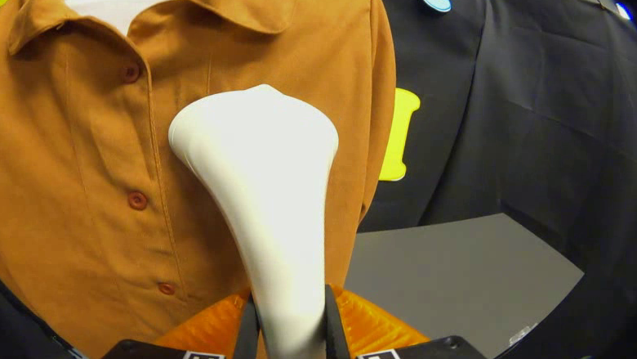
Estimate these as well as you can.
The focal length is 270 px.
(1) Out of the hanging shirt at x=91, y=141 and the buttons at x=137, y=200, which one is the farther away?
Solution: the buttons
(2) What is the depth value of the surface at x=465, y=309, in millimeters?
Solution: 255 millimeters
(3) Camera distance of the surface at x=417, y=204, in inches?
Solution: 40.0 inches
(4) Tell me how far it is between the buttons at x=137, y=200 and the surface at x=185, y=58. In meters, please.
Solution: 0.113 meters
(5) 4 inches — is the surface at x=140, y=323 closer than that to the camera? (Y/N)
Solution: N
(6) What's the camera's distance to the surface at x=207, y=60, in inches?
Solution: 5.7 inches
